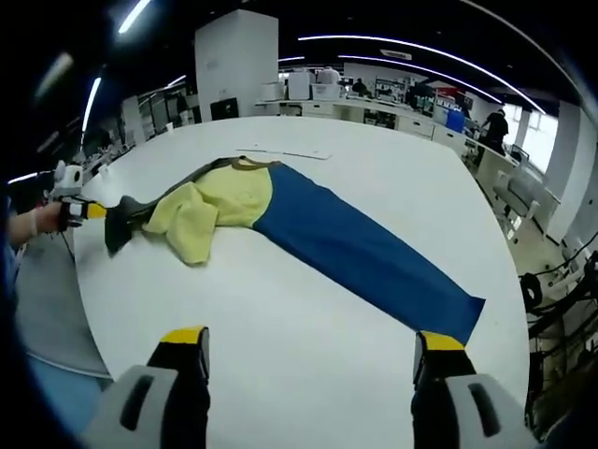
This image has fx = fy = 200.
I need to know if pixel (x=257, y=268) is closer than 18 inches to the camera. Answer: yes
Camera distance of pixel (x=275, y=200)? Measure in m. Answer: The camera is 0.30 meters from pixel (x=275, y=200).
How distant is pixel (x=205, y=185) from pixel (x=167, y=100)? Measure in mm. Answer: Estimated: 6355 millimeters.
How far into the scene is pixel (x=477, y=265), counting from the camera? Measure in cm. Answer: That's 21 centimeters.
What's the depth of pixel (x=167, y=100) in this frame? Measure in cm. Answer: Looks like 352 centimeters.
